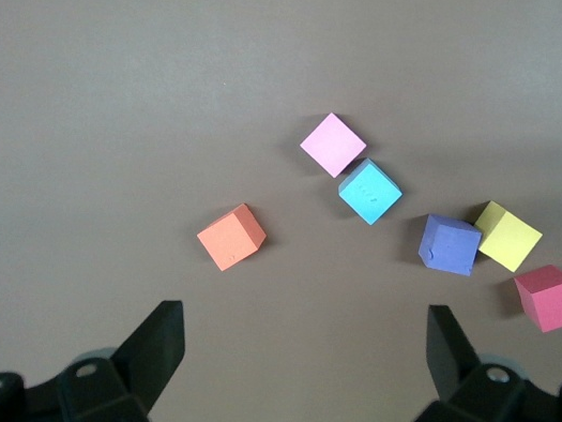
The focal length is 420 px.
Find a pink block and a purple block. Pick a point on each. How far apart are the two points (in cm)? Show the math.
Pink block: pixel (548, 294), depth: about 56.0 cm
Purple block: pixel (451, 240), depth: about 55.1 cm
Difference in the image plane: about 15.5 cm
Depth difference = 56.0 - 55.1 = 0.9 cm
Straight-line distance = sqrt(difference in the image plane^2 + depth difference^2) = sqrt(15.5^2 + 0.9^2) = 15.5 cm
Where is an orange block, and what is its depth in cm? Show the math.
Location: (234, 235)
Opposite edges: (209, 253), (257, 222)
Size in the image = sqrt((257 - 209)^2 + (253 - 222)^2) = 57 px
Physical size: about 7.6 cm
Depth = focal length * physical size / size in the image = 420 * 7.6 / 57 = 56.0 cm
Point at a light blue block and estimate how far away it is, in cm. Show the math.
Location: (369, 192)
Opposite edges: (351, 173), (387, 209)
Size in the image = sqrt((387 - 351)^2 + (209 - 173)^2) = 51 px
Physical size: about 6.8 cm
Depth = focal length * physical size / size in the image = 420 * 6.8 / 51 = 56.0 cm
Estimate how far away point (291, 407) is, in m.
0.653
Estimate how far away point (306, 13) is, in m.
0.570
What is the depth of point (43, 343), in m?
0.643
